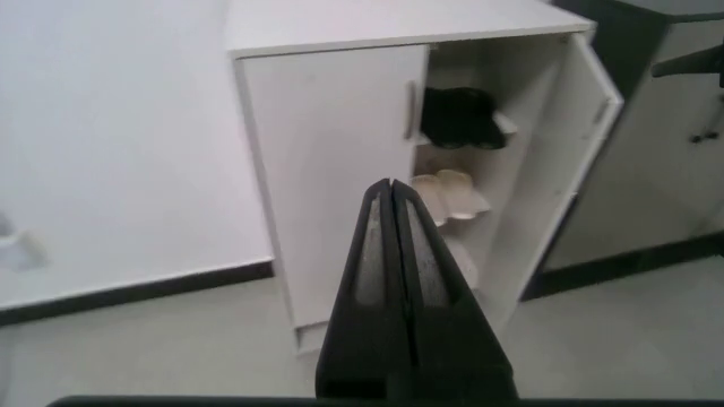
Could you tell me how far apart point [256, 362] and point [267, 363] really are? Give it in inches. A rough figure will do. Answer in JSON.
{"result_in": 1}
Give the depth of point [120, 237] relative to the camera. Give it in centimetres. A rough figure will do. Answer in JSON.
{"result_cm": 90}
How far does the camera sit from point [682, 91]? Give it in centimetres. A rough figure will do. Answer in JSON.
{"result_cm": 68}
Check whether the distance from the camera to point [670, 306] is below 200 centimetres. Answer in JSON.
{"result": true}
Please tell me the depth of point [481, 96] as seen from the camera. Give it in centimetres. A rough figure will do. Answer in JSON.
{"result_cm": 74}
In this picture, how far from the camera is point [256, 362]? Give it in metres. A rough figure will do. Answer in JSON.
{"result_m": 0.94}
